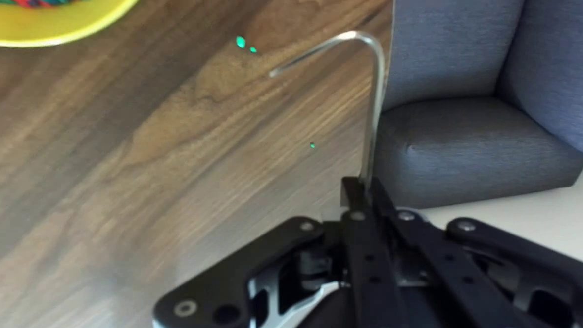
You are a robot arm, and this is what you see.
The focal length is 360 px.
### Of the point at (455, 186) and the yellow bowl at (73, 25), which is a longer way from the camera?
point at (455, 186)

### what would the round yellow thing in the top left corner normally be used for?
holding food or small items

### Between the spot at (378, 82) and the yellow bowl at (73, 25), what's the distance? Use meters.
0.165

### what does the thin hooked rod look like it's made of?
shiny metal

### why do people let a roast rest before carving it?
resting lets the juices settle back into the meat so less runs out when it's cut.

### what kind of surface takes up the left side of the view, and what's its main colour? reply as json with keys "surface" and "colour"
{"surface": "wood-grain surface", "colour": "brown"}

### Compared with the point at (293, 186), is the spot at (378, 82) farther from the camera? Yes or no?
no

